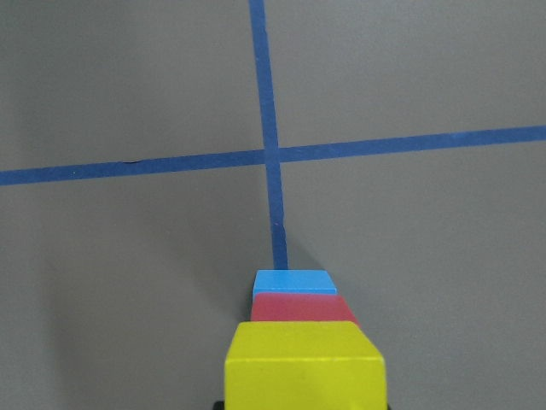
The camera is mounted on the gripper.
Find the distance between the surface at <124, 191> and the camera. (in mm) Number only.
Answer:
275
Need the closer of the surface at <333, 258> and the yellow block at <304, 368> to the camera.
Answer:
yellow block at <304, 368>
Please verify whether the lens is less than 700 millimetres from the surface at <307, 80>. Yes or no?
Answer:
Yes.
